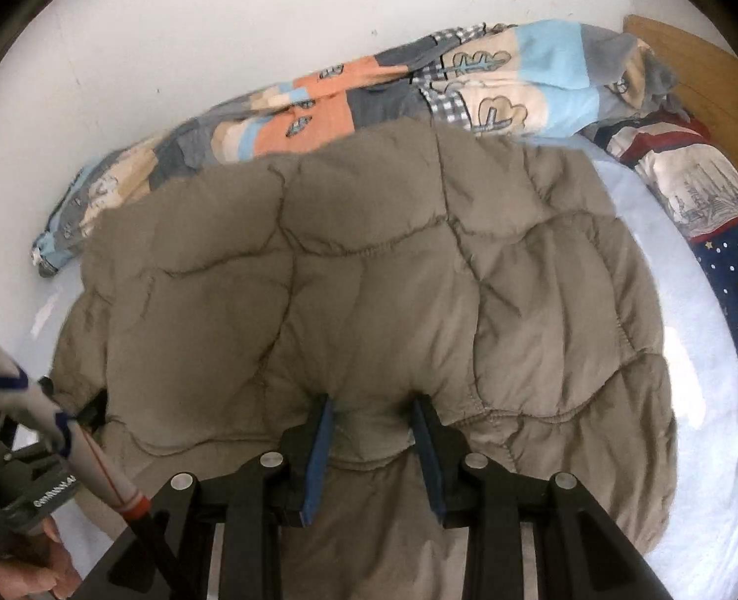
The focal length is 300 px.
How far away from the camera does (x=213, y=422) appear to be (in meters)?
0.104

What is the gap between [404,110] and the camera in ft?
1.244

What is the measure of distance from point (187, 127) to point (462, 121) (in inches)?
19.18

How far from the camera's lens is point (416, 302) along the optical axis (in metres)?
0.124

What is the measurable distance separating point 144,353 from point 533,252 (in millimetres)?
200

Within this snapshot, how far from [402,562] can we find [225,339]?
0.119 m

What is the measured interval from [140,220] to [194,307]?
0.339ft

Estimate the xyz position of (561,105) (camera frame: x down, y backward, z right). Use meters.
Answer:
(-0.312, -0.330, 0.297)

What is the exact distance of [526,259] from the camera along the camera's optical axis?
0.135 meters

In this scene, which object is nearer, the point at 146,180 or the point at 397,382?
the point at 397,382

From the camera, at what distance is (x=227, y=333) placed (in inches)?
5.04

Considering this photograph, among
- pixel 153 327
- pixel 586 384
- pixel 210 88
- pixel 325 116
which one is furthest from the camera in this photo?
pixel 210 88

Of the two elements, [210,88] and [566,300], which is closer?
[566,300]

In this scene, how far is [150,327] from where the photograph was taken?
13.3 centimetres

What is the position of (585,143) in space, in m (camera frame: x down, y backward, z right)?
(-0.309, -0.413, 0.409)

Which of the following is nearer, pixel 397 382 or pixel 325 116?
pixel 397 382

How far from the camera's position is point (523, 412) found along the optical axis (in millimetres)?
113

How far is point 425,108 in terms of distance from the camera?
37.4 centimetres

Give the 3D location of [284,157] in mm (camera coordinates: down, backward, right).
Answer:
(-95, -180, -56)

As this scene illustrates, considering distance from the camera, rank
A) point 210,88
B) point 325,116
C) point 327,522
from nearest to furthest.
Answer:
point 327,522 < point 325,116 < point 210,88

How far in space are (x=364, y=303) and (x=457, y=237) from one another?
0.183ft

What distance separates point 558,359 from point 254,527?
0.426 ft

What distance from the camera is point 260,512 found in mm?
51
